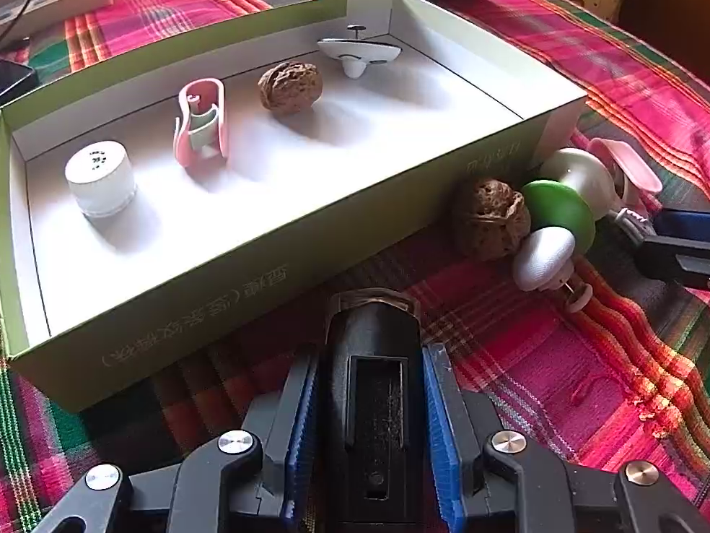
Discarding the one that sits higher in the picture, which of the walnut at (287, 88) or the white cap at (99, 176) is kept?
=> The white cap
Suppose the walnut is dragged straight away from the white cap at (99, 176). Which way does it move in the camera's view, left or right?
=> Right
If only the right half of the picture were kept, would the white cap at (99, 176) be cropped out?
=> Yes
Which of the walnut or the white cap at (99, 176) leaves more empty space between itself and the top of the image?
=> The white cap
